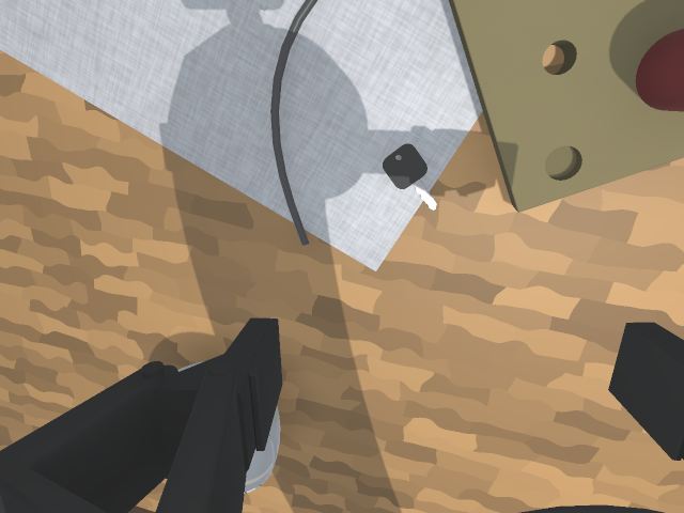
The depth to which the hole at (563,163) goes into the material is 1.0 centimetres.
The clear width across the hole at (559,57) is 1.7 centimetres.
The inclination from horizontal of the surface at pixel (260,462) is 73 deg.
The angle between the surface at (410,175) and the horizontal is 1 deg.
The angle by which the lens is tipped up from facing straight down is 24 deg.
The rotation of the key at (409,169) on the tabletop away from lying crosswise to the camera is 52 deg.
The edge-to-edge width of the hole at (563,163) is 2.0 centimetres.
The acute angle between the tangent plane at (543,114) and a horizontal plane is 0 deg.
